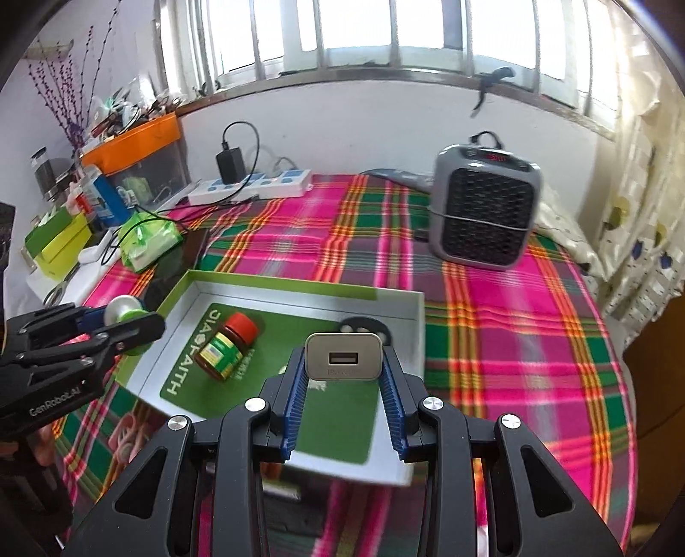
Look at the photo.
Which way, right or left in the camera's view, would the red cap at pixel (243, 327) move if kicked on the side turned away from the grey fan heater? Answer in JSON.
Answer:
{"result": "right"}
Pushing the grey fan heater away from the grey USB charger: left or right, camera view? Answer in JSON.
Answer:
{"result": "right"}
With two side-by-side cameras at this spot, which would have the smaller pixel offset between views: the grey USB charger or the grey fan heater? Answer in JSON.
Answer:
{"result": "the grey fan heater"}
If you slide a card upward over the picture from the bottom, which of the red cap at pixel (243, 327) or the grey fan heater disappears later? Answer in JSON.
Answer:
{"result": "the grey fan heater"}
